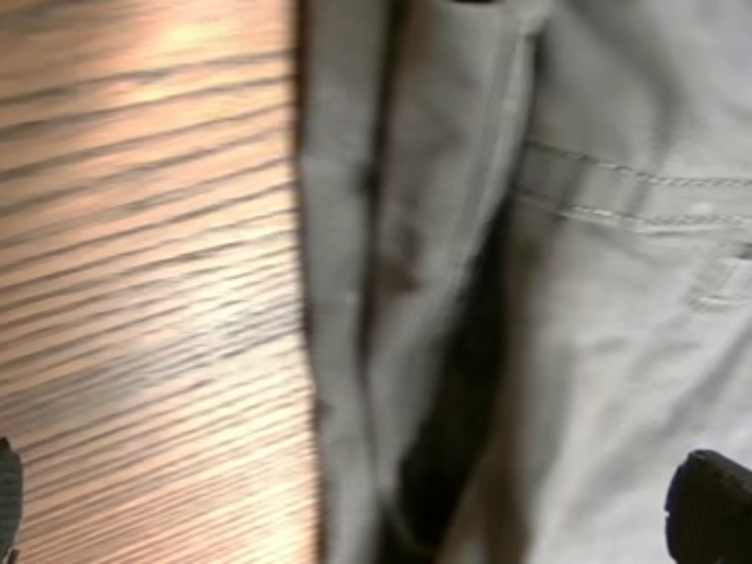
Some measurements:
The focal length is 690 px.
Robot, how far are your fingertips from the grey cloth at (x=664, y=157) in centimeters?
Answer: The gap is 10 centimeters.
